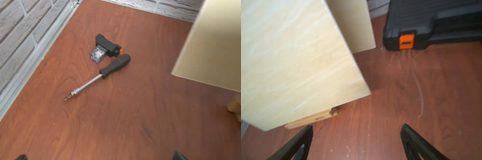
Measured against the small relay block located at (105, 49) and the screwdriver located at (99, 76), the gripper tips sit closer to the screwdriver.
